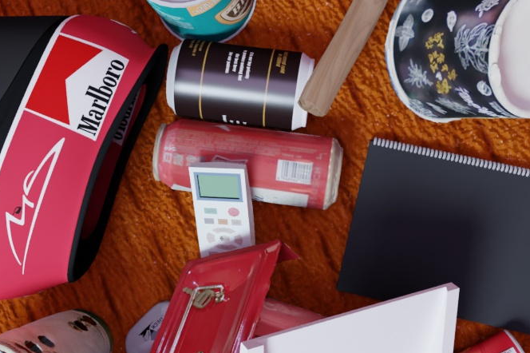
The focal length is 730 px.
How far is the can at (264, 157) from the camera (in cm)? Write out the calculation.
Opposite edges: (153, 151), (340, 175)
True size ≈ 17.5 cm
Size in the image = sqrt((340 - 153)^2 + (175 - 151)^2) = 189 px
Distance from the camera = focal length * true size / size in the image = 730 * 17.5 / 189 = 67.6 cm
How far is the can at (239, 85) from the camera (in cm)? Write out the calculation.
Opposite edges: (166, 72), (304, 88)
True size ≈ 12.8 cm
Size in the image = sqrt((304 - 166)^2 + (88 - 72)^2) = 139 px
Distance from the camera = focal length * true size / size in the image = 730 * 12.8 / 139 = 67.2 cm
